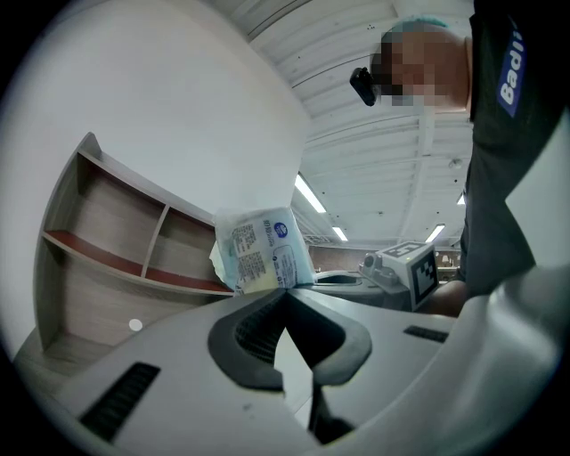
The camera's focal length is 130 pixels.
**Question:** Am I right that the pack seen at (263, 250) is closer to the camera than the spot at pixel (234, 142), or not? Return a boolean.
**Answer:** True

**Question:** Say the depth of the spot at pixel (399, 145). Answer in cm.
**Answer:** Around 135.1 centimetres

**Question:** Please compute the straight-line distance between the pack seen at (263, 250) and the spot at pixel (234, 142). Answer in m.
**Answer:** Around 0.689 metres

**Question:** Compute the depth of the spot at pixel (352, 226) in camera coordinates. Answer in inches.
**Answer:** Around 166.2 inches

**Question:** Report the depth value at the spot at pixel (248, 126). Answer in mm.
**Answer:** Around 658 millimetres

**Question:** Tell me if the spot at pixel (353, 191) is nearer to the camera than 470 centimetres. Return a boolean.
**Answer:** True

